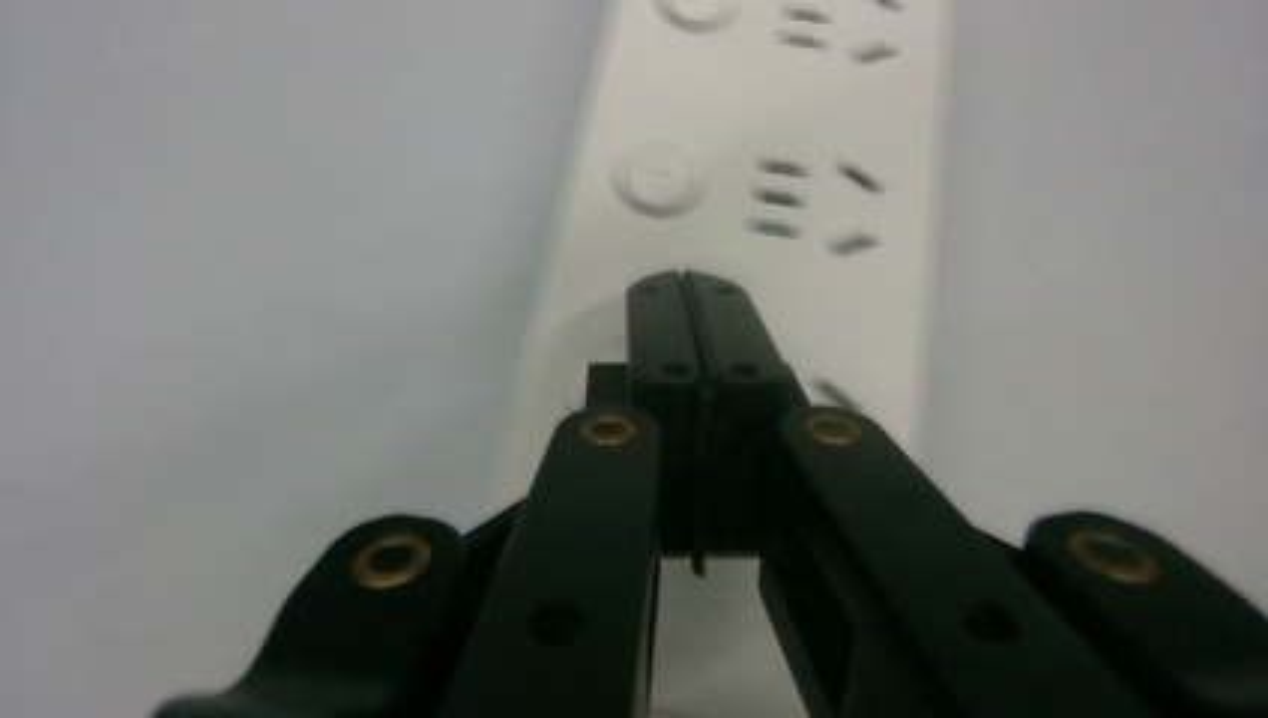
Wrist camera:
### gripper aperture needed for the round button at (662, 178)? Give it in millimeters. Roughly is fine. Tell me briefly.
The round button at (662, 178): about 17 mm.

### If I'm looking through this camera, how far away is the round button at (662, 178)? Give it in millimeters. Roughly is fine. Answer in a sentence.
Its depth is about 130 mm.

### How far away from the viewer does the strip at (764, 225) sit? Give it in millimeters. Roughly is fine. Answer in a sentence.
The strip at (764, 225) sits about 120 mm away.

